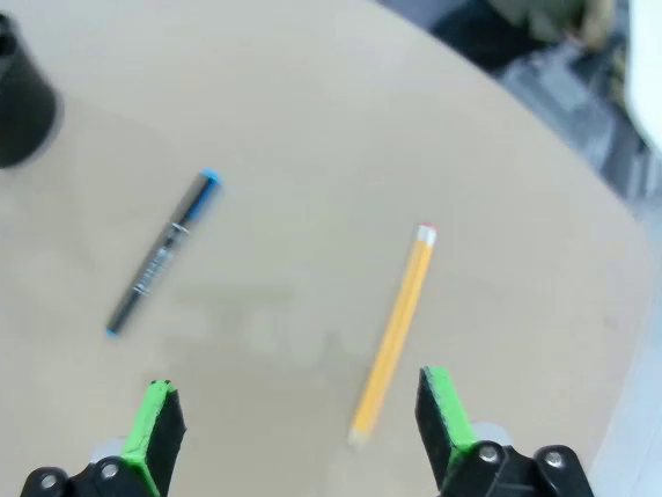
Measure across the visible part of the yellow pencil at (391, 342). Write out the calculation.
Actual span ≈ 17.6 cm
Edges: (356, 444), (432, 227)
Span in the image = √((432 − 356)² + (444 − 227)²) = 230 px
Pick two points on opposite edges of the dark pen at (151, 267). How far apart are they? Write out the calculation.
Actual span ≈ 13.4 cm
Edges: (108, 333), (214, 173)
Span in the image = √((214 − 108)² + (333 − 173)²) = 192 px
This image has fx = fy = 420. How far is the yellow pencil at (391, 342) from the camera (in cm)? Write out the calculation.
Distance from the camera = focal length × actual span / span in the image = 420 × 17.6 / 230 = 32.1 cm
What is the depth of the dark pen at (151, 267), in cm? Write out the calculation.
Distance from the camera = focal length × actual span / span in the image = 420 × 13.4 / 192 = 29.3 cm
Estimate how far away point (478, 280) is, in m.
0.32
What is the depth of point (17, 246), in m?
0.26
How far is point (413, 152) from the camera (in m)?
0.32
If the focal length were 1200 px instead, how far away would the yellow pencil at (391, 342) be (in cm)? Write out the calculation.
Distance from the camera = focal length × actual span / span in the image = 1200 × 17.6 / 230 = 91.8 cm
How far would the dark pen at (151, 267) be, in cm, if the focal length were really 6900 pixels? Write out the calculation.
Distance from the camera = focal length × actual span / span in the image = 6900 × 13.4 / 192 = 481.6 cm
